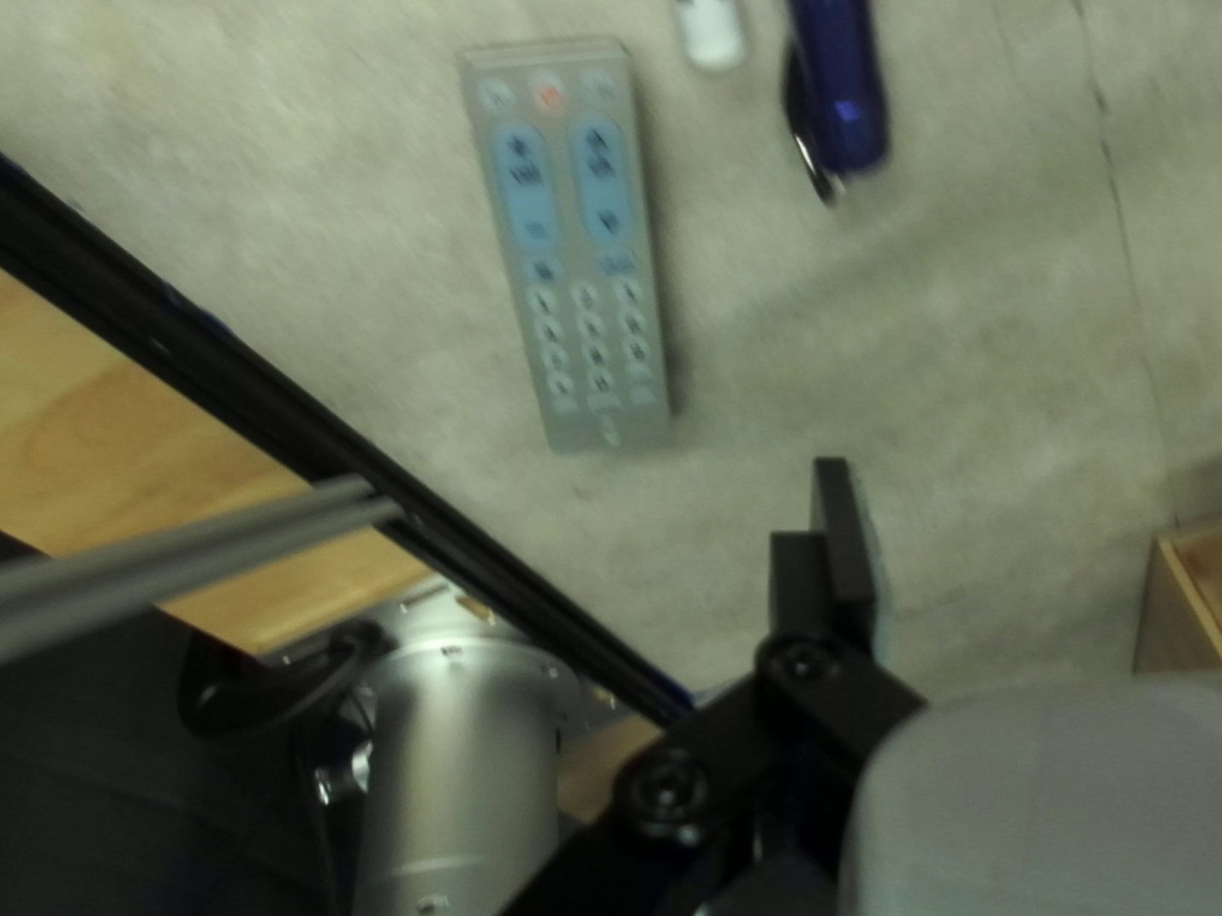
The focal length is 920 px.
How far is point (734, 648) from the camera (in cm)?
54.2
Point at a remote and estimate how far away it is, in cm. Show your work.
Pixel: (569, 258)
Edges: (502, 255), (652, 236)
Span in the image = √((652 − 502)² + (255 − 236)²) = 151 px
Actual span ≈ 4.9 cm
Distance from the camera = focal length × actual span ÷ span in the image = 920 × 4.9 ÷ 151 = 29.9 cm
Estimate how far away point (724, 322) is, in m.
0.360
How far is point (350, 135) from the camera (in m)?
0.283
